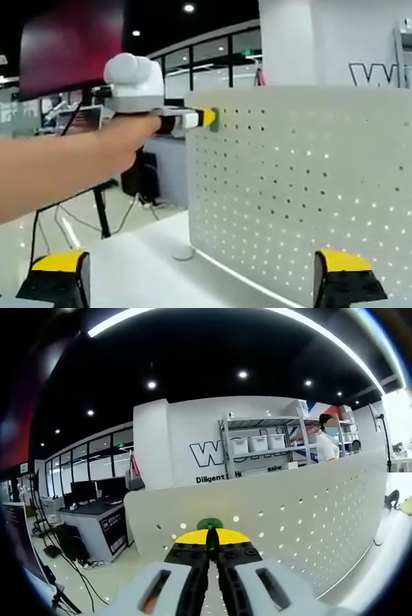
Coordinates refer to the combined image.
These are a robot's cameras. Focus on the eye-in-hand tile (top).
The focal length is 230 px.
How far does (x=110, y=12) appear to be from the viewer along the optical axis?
0.51 meters

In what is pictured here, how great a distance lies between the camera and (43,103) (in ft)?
14.04

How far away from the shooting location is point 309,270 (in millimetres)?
302

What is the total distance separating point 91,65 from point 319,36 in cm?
259.0

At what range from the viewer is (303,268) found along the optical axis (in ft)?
1.02

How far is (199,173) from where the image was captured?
46.3cm

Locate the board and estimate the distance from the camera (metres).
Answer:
[373,195], 0.223 metres

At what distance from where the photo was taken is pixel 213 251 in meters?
0.47

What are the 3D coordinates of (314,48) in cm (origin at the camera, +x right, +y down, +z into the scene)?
(121.6, -116.9, 215.2)

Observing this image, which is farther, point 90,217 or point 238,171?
point 90,217

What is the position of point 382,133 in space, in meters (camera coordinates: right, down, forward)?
(0.203, -0.022, 0.207)

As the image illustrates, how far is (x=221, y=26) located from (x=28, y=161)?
442.7 centimetres

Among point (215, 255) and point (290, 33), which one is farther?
point (290, 33)

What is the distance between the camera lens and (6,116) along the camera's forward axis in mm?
3869

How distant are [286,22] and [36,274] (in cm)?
294.3

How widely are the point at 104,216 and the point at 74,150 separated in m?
0.75

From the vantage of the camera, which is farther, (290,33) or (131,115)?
(290,33)

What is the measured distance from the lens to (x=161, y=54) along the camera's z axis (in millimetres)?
5149
